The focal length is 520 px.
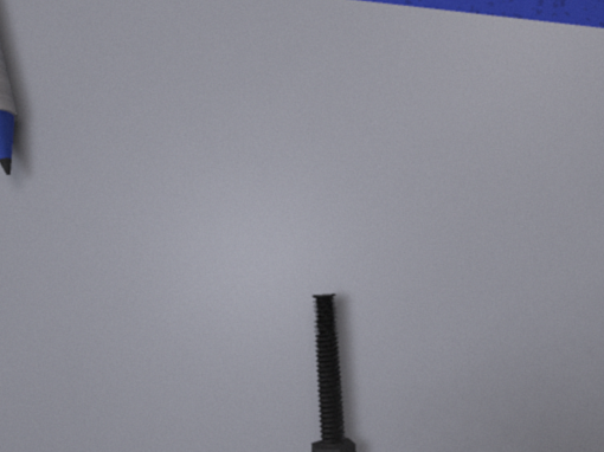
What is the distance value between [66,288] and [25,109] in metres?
0.096

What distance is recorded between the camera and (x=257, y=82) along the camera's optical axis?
236 mm

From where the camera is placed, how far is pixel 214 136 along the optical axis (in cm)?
24.0

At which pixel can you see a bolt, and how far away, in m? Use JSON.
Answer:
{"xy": [331, 395], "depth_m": 0.198}

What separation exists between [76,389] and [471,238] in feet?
0.633

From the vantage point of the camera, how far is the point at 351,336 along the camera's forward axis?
0.689 feet

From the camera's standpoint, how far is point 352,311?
0.211m

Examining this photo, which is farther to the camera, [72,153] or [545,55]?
[72,153]

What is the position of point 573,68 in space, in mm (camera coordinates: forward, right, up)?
(195, 104, 60)

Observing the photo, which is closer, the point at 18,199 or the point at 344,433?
the point at 344,433

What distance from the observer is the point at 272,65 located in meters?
0.235

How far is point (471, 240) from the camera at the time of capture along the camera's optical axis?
20.0 cm

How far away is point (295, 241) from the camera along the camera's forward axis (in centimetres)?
22.2

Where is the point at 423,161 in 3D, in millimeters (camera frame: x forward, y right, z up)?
(209, 49, 26)

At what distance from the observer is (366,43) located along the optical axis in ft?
0.729

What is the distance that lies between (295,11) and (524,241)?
0.140 meters

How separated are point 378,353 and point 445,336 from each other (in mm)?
28
